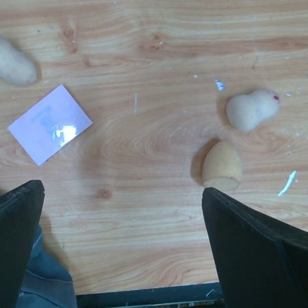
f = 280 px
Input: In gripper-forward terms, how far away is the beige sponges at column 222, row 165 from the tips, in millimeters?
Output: 88
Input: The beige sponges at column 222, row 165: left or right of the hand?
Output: right
